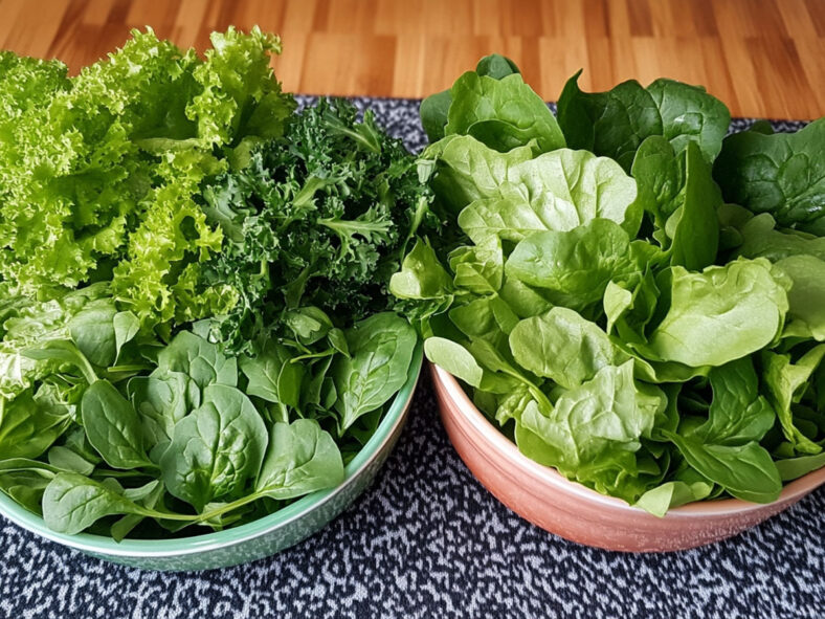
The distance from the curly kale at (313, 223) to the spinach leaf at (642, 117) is 19.4 cm.
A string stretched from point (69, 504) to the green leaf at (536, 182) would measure 28.8 cm.
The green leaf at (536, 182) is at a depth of 64.7 cm.
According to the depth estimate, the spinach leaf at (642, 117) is 68.7 cm from the camera.
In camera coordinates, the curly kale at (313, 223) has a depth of 65.3 cm.
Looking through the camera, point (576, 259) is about 61.1 cm away.
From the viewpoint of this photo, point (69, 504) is 61.0 cm away.
